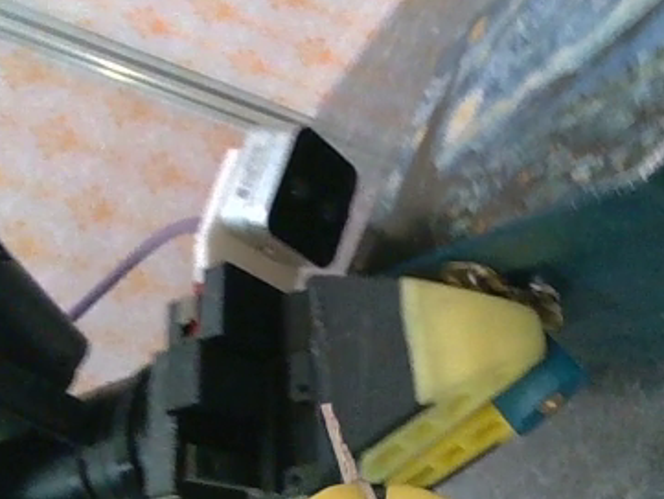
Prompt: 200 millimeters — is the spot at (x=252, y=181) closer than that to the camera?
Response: No

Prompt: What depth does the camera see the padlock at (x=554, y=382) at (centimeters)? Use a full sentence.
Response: The distance between the lens and the padlock at (x=554, y=382) is 18.6 centimeters.

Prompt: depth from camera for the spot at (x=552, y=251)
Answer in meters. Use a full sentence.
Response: The spot at (x=552, y=251) is at a depth of 0.176 meters.

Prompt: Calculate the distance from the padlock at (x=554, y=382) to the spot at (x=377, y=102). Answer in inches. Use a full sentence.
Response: Measured point to point, the padlock at (x=554, y=382) and the spot at (x=377, y=102) are 20.2 inches apart.

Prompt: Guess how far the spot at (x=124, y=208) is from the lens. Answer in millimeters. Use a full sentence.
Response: Measured from the camera, the spot at (x=124, y=208) is 884 millimeters away.

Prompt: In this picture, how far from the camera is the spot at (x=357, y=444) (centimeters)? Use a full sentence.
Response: Measured from the camera, the spot at (x=357, y=444) is 18.8 centimeters away.

